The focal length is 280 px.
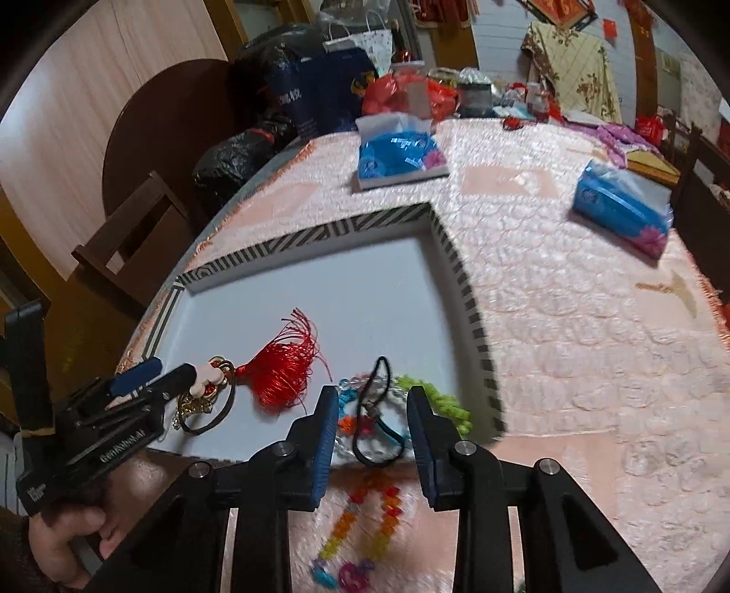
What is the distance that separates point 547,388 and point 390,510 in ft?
0.430

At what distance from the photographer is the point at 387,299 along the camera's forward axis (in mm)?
241

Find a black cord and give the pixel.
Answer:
(374, 411)

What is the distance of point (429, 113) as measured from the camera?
48.2 cm

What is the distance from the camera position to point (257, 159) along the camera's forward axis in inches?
29.01

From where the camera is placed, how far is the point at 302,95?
56.1 cm

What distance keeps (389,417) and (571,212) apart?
1.053 feet

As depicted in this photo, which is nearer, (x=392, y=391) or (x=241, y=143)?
(x=392, y=391)

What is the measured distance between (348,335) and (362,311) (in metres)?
0.025

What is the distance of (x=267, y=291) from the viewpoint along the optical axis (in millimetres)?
289

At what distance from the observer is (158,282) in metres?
0.644

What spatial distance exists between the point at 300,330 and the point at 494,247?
0.203 metres

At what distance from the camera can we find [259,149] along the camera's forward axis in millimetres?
746

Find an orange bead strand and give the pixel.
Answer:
(365, 516)

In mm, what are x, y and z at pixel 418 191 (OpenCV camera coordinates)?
(70, -179, 346)

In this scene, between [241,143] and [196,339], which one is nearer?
[196,339]

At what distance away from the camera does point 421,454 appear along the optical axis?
8.6 cm

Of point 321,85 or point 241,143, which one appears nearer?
point 321,85

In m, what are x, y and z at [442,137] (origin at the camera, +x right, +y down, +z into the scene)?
(0.152, -0.377, 0.463)
